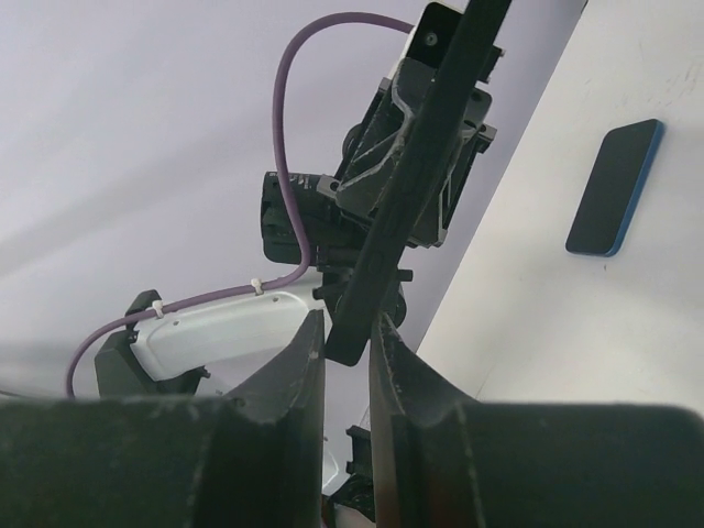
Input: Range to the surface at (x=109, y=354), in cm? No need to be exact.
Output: 36 cm
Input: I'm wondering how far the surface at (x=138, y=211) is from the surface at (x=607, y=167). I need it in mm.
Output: 674 mm
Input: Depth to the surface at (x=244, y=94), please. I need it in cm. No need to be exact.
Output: 67 cm
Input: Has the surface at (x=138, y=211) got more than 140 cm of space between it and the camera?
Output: nope
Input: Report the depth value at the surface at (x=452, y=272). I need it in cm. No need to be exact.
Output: 83 cm
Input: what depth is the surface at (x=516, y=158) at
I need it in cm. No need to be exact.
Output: 68 cm
